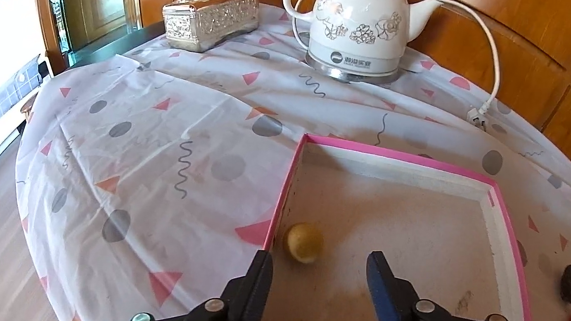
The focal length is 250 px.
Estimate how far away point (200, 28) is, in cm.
33.6
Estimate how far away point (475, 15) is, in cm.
25.3
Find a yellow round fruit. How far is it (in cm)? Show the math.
Pixel: (303, 240)
Endpoints: (285, 232), (322, 251)
Size in pixels = √((322 − 285)² + (251 − 232)²) = 42 px
Real size ≈ 2.5 cm
Distance from the camera = focal length × real size / size in pixels = 250 × 2.5 / 42 = 14.9 cm
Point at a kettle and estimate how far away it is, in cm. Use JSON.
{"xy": [362, 20], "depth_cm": 26.8}
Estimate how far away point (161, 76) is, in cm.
30.2
